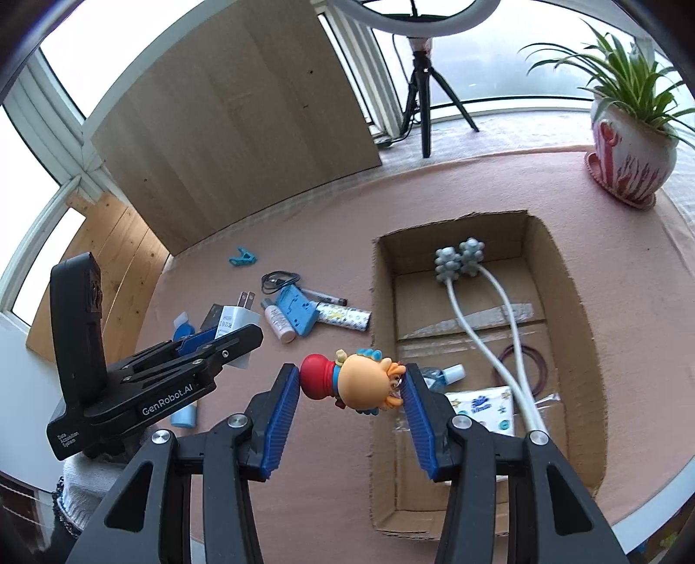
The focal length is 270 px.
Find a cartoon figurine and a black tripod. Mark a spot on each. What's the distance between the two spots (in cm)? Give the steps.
Cartoon figurine: at (363, 380), depth ≈ 10.9 cm
Black tripod: at (418, 85), depth ≈ 32.4 cm
Gap across the image ≈ 40.5 cm
Depth gap = 32.4 − 10.9 = 21.5 cm
Distance = √(gap across the image² + depth gap²) = √(40.5² + 21.5²) = 45.9 cm
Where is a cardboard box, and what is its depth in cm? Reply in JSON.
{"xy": [413, 324], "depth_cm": 26.0}
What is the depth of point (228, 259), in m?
0.458
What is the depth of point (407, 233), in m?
0.250
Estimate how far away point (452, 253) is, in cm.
22.8
